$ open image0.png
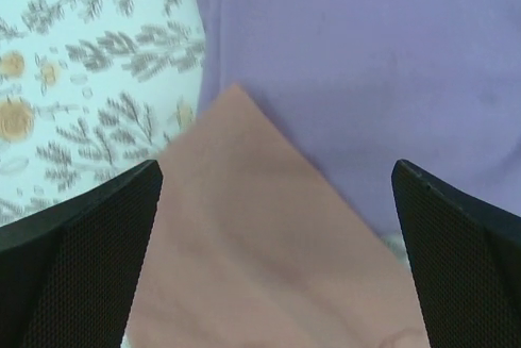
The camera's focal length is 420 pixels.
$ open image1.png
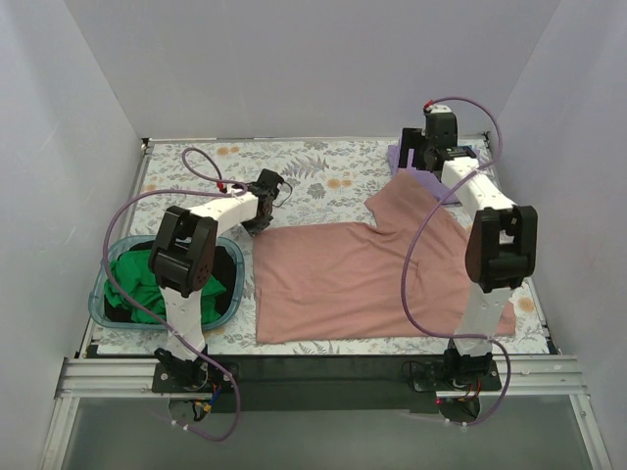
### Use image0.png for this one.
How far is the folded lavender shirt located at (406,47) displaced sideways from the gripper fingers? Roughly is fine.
Right 7cm

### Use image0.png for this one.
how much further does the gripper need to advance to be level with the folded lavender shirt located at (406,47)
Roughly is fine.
10cm

